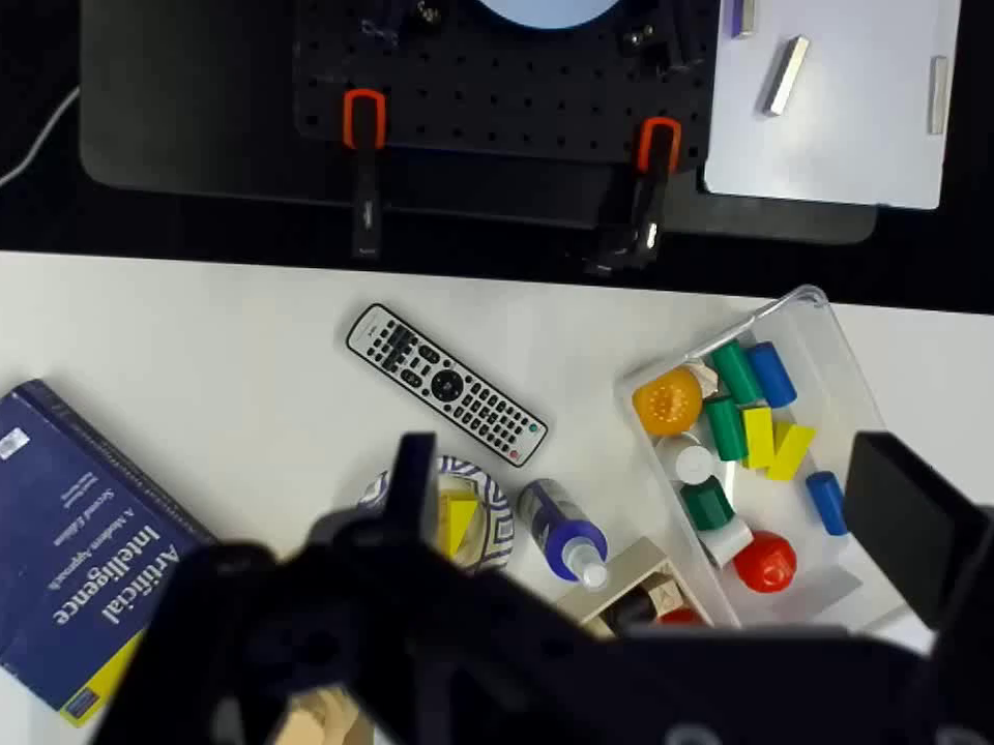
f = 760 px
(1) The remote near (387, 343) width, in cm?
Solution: 5.1 centimeters.
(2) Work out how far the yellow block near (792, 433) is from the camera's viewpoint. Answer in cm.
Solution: 78.1 centimeters.
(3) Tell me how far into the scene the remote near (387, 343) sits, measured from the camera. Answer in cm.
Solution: 70.1 centimeters.
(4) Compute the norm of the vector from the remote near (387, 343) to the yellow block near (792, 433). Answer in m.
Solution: 0.422 meters.
